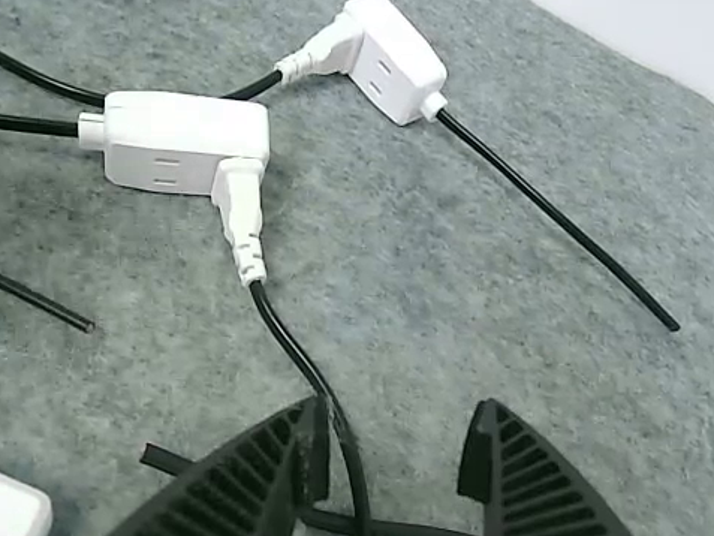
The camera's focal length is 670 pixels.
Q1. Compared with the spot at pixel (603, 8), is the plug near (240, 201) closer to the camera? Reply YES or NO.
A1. YES

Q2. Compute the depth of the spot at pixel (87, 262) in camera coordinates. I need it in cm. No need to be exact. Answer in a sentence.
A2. In camera coordinates, the spot at pixel (87, 262) has a depth of 20 cm.

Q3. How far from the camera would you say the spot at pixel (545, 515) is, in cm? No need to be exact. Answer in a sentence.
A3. In this image, the depth of the spot at pixel (545, 515) is roughly 10 cm.

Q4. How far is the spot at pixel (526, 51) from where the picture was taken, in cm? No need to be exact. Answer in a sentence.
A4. The depth of the spot at pixel (526, 51) is 36 cm.

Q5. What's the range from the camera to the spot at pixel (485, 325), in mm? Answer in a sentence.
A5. The depth of the spot at pixel (485, 325) is 241 mm.

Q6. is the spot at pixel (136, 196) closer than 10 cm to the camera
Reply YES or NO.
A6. NO

